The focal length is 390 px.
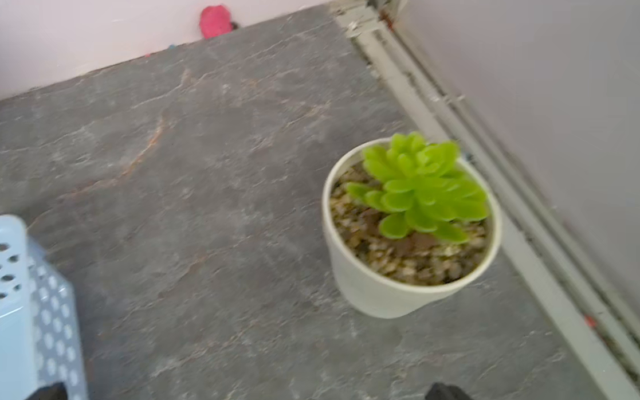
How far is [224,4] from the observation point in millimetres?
436

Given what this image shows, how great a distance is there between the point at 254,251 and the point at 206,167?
9.2 centimetres

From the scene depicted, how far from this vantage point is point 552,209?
36.2 centimetres

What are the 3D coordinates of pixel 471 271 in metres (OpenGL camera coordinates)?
(0.073, -0.034, -0.217)

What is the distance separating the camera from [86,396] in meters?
0.22

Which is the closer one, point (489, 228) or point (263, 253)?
point (489, 228)

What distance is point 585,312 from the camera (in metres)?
0.31

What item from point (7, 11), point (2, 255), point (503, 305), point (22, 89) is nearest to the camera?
point (2, 255)

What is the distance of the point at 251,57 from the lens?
0.41 metres

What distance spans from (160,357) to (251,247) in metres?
0.10

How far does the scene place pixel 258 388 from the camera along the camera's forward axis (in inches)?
9.81

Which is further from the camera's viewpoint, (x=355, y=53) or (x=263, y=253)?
(x=355, y=53)

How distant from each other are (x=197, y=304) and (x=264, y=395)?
0.245ft

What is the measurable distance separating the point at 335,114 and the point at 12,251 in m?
0.29

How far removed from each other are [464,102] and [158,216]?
0.31 m

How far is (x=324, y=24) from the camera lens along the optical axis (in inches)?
17.54

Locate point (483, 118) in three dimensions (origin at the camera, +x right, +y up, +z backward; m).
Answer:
(0.147, 0.071, -0.401)

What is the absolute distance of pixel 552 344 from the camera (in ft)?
0.93

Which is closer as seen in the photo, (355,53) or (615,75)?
(615,75)

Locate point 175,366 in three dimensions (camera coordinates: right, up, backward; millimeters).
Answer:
(-99, -106, -250)

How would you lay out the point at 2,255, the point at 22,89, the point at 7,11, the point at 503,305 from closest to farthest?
the point at 2,255 → the point at 503,305 → the point at 7,11 → the point at 22,89

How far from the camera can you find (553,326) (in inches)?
11.45

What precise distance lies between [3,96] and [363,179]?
0.43 metres
